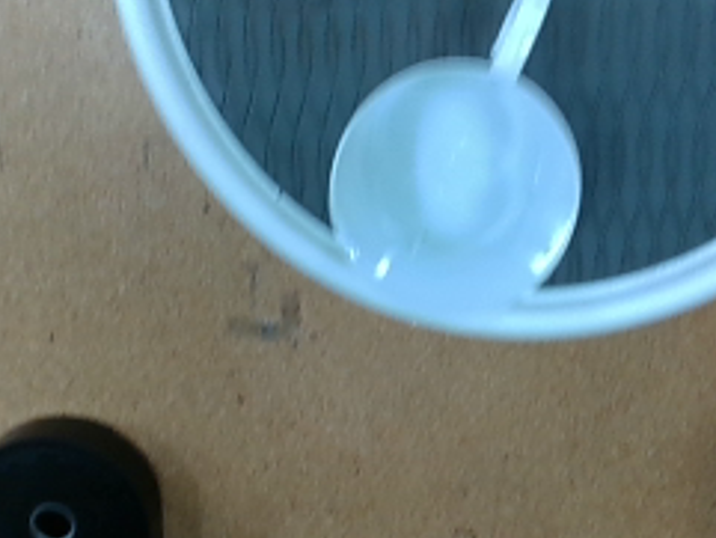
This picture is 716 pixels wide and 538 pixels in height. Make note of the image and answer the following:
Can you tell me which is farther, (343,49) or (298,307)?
(298,307)

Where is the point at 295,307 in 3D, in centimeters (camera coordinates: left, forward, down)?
(3.8, 55.1, 2.3)

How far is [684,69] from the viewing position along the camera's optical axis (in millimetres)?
325

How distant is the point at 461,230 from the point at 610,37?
0.089 metres

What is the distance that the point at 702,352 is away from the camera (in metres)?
0.541

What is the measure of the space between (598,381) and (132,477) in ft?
0.946

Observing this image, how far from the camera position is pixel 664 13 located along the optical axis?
1.051 feet

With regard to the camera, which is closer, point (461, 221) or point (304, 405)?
point (461, 221)

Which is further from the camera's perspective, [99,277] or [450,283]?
[99,277]

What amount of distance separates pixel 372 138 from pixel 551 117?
0.057 metres

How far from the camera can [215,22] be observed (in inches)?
13.08

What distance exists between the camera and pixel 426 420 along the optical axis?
56.7 cm

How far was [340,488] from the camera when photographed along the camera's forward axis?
585mm

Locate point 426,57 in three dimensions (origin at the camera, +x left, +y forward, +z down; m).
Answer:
(-0.025, 0.332, -0.078)

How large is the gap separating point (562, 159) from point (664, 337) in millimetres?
314

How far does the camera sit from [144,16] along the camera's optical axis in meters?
0.324

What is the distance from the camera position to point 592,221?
0.344 m

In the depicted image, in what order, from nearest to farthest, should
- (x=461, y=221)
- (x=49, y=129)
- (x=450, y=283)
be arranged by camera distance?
(x=450, y=283) < (x=461, y=221) < (x=49, y=129)

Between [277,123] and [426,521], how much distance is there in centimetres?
33.6

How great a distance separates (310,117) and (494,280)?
10.4 cm

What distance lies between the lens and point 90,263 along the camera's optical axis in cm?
55.1

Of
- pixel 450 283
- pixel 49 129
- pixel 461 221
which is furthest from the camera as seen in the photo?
pixel 49 129

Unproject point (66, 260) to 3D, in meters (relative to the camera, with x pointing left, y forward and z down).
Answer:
(0.173, 0.552, -0.006)
